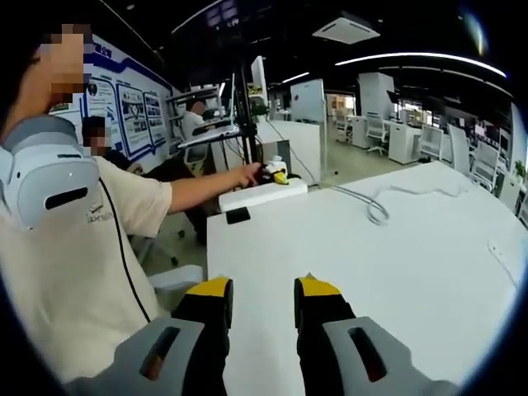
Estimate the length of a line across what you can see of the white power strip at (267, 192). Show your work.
Real size ≈ 22.2 cm
Endpoints: (220, 204), (306, 184)
Size in the image = √((306 - 220)² + (204 - 184)²) = 88 px
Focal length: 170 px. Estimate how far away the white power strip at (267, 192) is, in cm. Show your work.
Distance = focal length · real size / size in the image = 170 · 22.2 / 88 = 42.9 cm
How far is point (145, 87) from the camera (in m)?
2.192
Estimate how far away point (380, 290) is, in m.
0.171
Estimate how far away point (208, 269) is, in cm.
24.6
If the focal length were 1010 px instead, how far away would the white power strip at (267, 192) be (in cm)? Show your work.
Distance = focal length · real size / size in the image = 1010 · 22.2 / 88 = 254.8 cm
